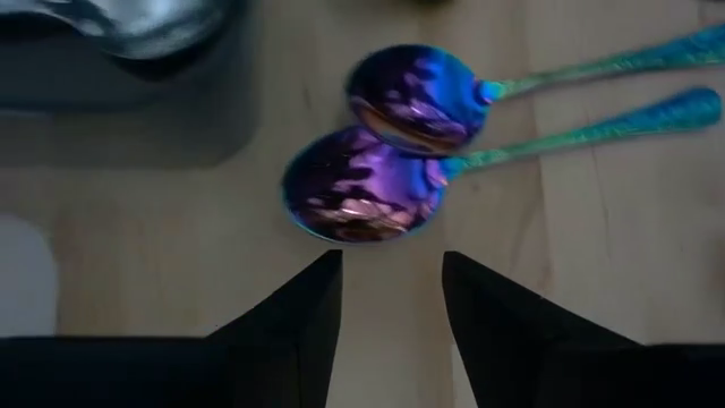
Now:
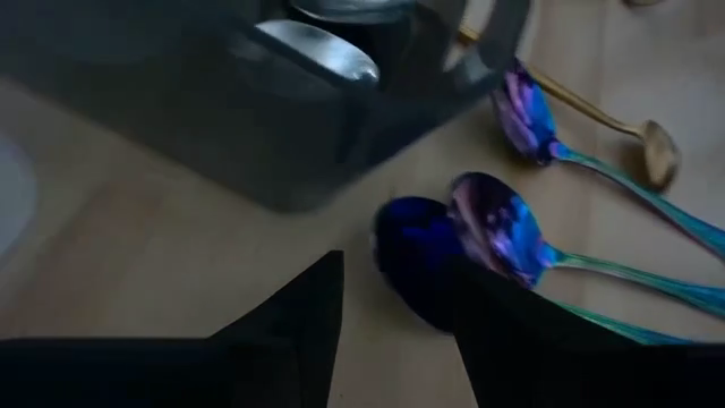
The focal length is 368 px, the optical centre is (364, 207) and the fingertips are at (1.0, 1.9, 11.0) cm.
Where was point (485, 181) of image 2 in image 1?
[373, 60]
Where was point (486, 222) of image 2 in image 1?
[387, 102]
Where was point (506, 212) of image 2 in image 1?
[414, 76]
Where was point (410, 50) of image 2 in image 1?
out of view
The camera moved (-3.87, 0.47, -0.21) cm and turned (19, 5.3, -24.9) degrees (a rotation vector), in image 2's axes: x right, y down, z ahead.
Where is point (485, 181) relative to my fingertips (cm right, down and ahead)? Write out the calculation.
Match in image 1: (373, 60)
Lens distortion: small
With the camera's turn undone = (373, 60) rotated by (-19, -5.3, 24.9) degrees = (372, 195)
Parallax in x = 372 - 485 = -113 px
Pixels from centre = 372 - 364 = 8 px
Depth = (focal length * move right - pixels from centre * move ahead) / parallax = (368 * (-3.87) - 8 * (-0.21)) / (-113) = (-1424.16 - (-1.68)) / (-113) = -1422.48 / (-113) = 12.6 cm
Right of the camera = (x - centre x) * depth / focal length = (485 - 364) * 12.6 / 368 = 4.1 cm
Down from the camera = (y - centre y) * depth / focal length = (181 - 207) * 12.6 / 368 = -0.9 cm
From the fingertips = (right, down, depth) - fingertips = (4.1, -0.9, 12.6) - (1.0, 1.9, 11.0) = (3.1, -2.8, 1.6) cm
If I closed now, would that point be between the fingertips? no
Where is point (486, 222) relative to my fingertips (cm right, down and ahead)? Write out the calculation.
Match in image 1: (387, 102)
Lens distortion: small
With the camera's turn undone = (387, 102) rotated by (-19, -5.3, 24.9) degrees = (368, 235)
Parallax in x = 368 - 486 = -118 px
Pixels from centre = 368 - 364 = 4 px
Depth = (focal length * move right - pixels from centre * move ahead) / parallax = (368 * (-3.87) - 4 * (-0.21)) / (-118) = (-1424.16 - (-0.84)) / (-118) = -1423.32 / (-118) = 12.1 cm
Right of the camera = (x - centre x) * depth / focal length = (486 - 364) * 12.1 / 368 = 4.0 cm
Down from the camera = (y - centre y) * depth / focal length = (222 - 207) * 12.1 / 368 = 0.5 cm
From the fingertips = (right, down, depth) - fingertips = (4.0, 0.5, 12.1) - (1.0, 1.9, 11.0) = (3.0, -1.4, 1.1) cm
If I closed now, would that point be between the fingertips? maybe
